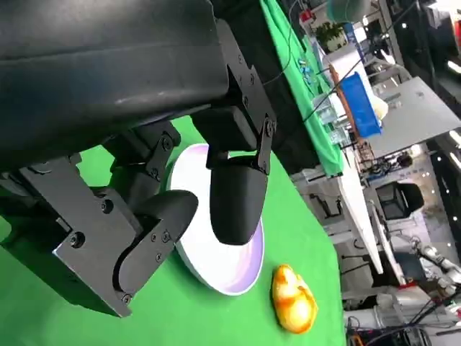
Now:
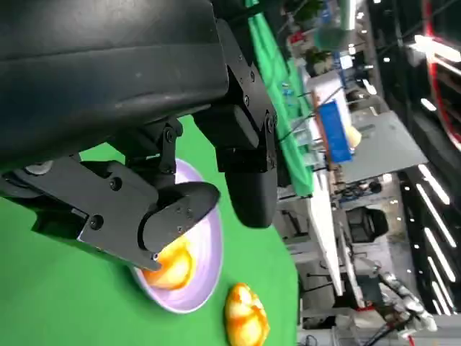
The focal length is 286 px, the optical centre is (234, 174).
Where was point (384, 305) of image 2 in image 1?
[427, 281]
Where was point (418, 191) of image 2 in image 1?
[452, 160]
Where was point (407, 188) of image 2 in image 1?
[439, 158]
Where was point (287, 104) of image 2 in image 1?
[307, 83]
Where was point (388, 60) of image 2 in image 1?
[406, 25]
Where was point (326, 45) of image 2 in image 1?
[340, 17]
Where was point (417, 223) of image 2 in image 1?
[453, 194]
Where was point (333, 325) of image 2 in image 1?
[375, 304]
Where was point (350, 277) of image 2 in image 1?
[388, 254]
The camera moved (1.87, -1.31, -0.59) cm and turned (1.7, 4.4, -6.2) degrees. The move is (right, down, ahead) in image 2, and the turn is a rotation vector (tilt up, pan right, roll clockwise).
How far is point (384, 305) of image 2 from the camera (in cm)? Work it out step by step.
Same point in image 1: (427, 281)
Lens distortion: small
Without the rotation = (427, 281) rotated by (-1.7, -4.4, 6.2) degrees = (386, 304)
Parallax in x = 386 - 384 = 2 px, too small to triangulate
Depth ≈ 229.2 cm
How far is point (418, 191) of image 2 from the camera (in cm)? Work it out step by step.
Same point in image 1: (452, 160)
Lens distortion: small
Without the rotation = (452, 160) rotated by (-1.7, -4.4, 6.2) degrees = (419, 190)
Parallax in x = 419 - 418 = 1 px, too small to triangulate
Depth ≈ 444.1 cm
